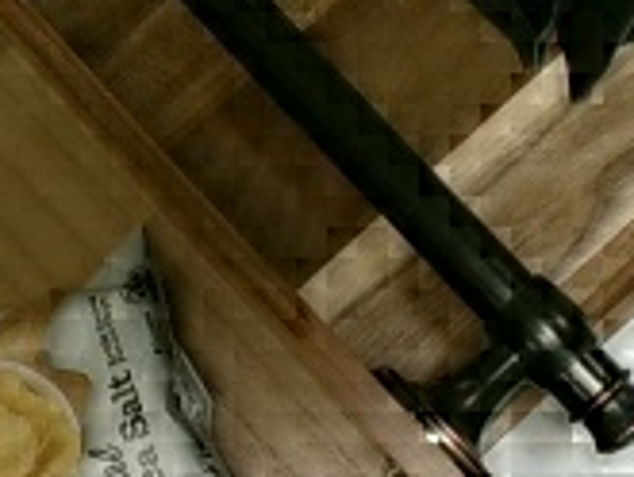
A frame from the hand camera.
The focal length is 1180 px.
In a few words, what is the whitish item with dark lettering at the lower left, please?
A sea salt snack bag

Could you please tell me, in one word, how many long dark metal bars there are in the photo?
One

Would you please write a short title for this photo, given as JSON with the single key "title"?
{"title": "Dark Fixture Over Wooden Surfaces"}

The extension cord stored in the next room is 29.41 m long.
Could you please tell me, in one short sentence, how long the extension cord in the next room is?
The extension cord is 29.41 m long.

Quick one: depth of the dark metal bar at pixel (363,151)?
0.378 m

